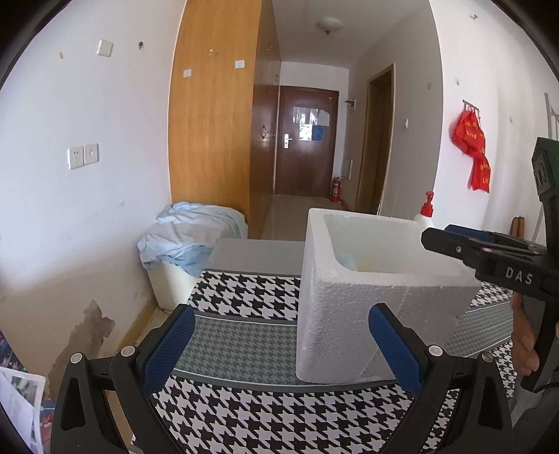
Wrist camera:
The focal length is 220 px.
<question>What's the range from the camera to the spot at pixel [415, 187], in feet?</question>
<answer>4.7</answer>
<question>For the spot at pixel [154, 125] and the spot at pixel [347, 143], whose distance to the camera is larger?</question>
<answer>spot at pixel [347, 143]</answer>
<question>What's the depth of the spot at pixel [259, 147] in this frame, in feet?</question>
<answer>5.4</answer>
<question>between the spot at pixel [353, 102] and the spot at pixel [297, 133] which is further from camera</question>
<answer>spot at pixel [297, 133]</answer>
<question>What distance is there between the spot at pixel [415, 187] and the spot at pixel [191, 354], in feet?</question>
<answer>5.9</answer>
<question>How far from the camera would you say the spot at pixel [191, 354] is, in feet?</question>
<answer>0.8</answer>
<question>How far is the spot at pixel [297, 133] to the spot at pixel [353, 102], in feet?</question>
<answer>3.7</answer>
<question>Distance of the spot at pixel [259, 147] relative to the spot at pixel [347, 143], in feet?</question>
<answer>7.3</answer>
